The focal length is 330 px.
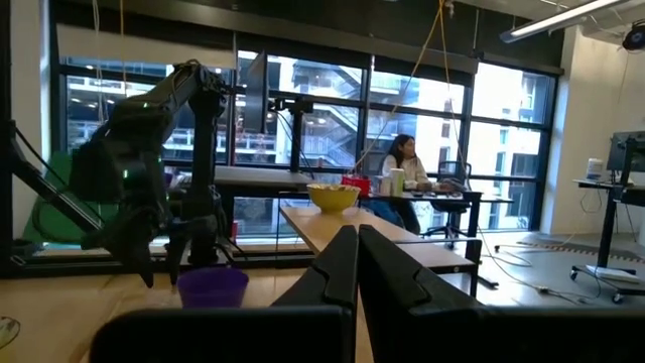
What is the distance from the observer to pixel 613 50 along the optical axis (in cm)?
400.6

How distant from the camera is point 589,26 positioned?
3832mm

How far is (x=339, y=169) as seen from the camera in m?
3.510

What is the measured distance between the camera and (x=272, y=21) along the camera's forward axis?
305.5cm

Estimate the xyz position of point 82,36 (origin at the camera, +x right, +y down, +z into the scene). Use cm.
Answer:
(-208.7, -122.4, 274.8)

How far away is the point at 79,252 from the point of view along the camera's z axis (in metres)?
0.700

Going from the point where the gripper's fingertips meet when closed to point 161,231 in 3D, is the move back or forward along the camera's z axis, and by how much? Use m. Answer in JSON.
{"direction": "forward", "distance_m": 0.374}

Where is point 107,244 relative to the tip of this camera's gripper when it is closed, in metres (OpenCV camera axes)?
(-0.321, 0.069, 0.346)

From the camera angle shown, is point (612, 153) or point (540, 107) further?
point (540, 107)

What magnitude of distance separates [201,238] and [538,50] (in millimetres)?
4561

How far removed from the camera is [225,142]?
311.4 cm

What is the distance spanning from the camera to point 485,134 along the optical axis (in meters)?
3.976

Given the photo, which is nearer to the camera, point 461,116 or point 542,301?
point 542,301

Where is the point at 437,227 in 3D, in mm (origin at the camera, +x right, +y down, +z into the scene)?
(1071, 449, 3227)

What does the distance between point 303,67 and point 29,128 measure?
2.365 metres

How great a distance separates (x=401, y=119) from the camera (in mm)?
3649

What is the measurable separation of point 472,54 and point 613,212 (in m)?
2.088

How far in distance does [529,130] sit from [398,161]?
221.5 centimetres

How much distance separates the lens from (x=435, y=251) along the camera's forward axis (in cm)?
48.1

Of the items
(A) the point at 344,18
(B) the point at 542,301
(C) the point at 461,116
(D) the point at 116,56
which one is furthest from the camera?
(C) the point at 461,116

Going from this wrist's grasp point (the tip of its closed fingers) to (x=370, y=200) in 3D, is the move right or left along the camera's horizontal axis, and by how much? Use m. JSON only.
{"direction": "right", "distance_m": 0.303}

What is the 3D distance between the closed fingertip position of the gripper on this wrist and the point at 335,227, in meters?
0.488

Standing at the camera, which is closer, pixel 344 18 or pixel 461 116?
pixel 344 18

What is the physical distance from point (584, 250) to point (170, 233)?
14.963 feet

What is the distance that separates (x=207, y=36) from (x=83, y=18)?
988 mm

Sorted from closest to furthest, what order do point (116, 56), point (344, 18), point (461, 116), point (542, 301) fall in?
point (542, 301) < point (116, 56) < point (344, 18) < point (461, 116)

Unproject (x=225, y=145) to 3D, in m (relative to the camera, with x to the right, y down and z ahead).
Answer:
(-0.985, -0.342, 3.118)
